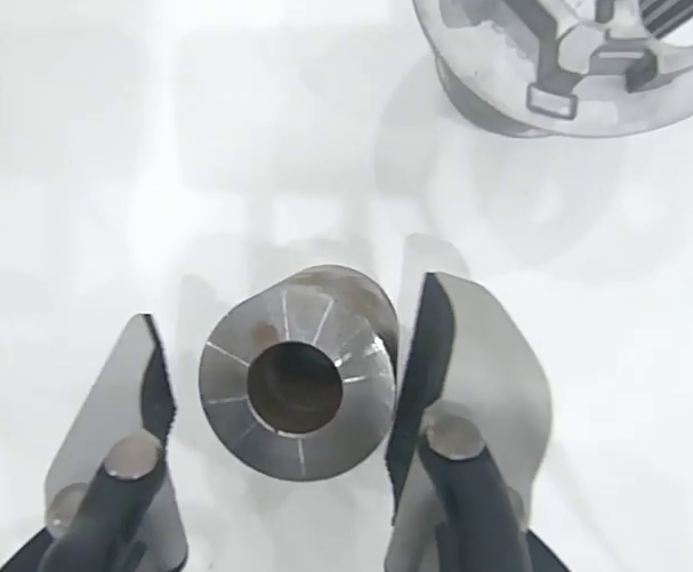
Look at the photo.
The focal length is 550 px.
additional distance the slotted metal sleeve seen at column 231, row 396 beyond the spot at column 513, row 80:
2.1 cm
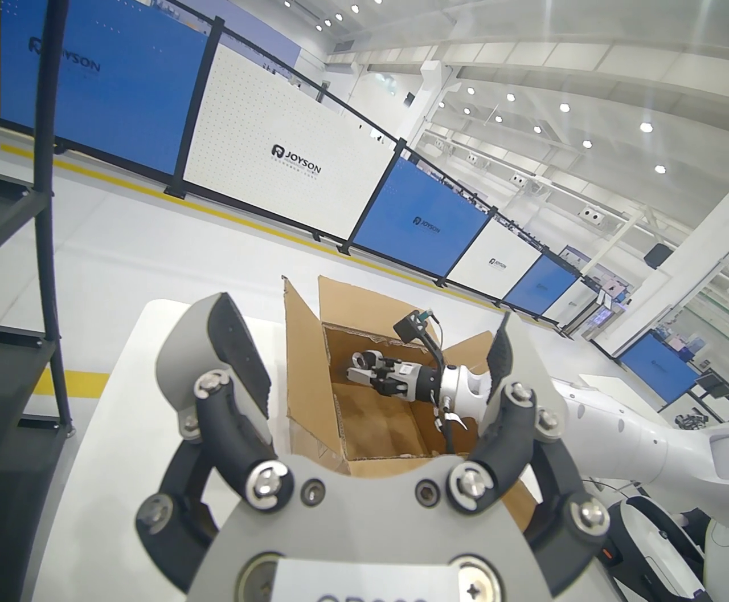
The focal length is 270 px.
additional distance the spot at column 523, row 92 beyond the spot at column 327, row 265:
277.4 cm
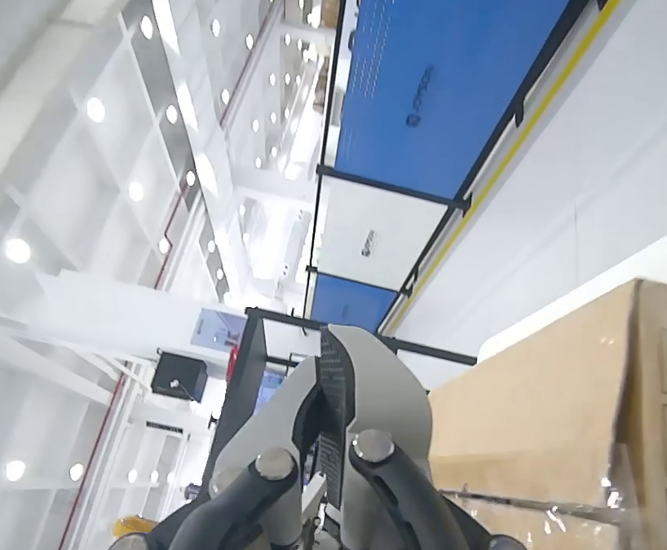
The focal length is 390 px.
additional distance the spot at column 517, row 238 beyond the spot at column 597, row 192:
60.5 cm
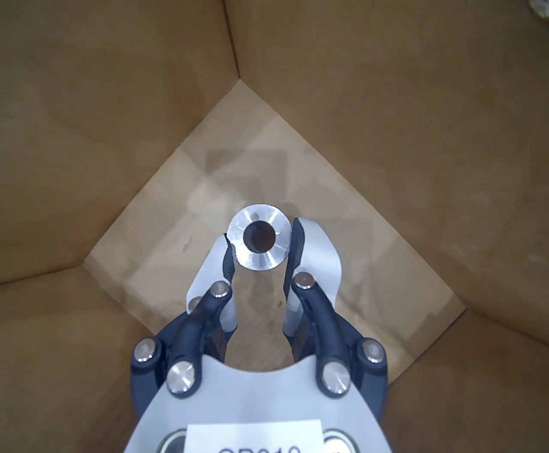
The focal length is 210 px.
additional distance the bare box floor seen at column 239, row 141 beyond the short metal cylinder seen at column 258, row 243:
6.1 cm
